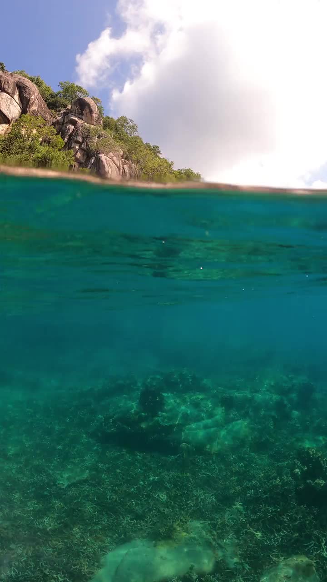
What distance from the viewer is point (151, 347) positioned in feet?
257

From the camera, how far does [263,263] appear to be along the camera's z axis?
17.6 m

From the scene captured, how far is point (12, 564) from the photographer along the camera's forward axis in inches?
345

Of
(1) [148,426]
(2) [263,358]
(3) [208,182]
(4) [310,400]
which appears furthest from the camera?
(2) [263,358]

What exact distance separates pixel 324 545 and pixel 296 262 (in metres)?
11.4

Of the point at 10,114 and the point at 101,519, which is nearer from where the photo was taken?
the point at 101,519

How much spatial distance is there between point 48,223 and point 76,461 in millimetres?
8485

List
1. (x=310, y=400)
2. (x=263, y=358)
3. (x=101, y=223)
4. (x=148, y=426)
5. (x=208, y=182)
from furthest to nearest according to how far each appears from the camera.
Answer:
(x=263, y=358), (x=310, y=400), (x=148, y=426), (x=101, y=223), (x=208, y=182)

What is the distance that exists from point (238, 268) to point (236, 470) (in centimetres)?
984

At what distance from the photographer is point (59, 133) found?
51.1 metres

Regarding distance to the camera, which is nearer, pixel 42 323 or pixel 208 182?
pixel 208 182

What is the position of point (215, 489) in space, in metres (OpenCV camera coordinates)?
(1.66, 6.30, 11.41)

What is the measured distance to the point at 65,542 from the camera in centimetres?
938

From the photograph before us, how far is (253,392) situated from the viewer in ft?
59.3

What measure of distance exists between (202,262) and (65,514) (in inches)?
444

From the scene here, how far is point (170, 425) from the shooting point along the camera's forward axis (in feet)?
46.9

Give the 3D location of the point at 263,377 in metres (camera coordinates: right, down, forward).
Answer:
(5.88, 5.10, 21.12)

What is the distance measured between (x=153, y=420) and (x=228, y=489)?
4.13 m

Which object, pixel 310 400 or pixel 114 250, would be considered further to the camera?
pixel 310 400

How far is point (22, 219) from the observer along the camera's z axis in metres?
11.5

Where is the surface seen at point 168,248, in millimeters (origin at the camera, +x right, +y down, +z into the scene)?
(212, -1744, 14562)

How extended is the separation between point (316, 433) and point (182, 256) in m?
9.18

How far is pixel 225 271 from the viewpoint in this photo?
62.7 ft
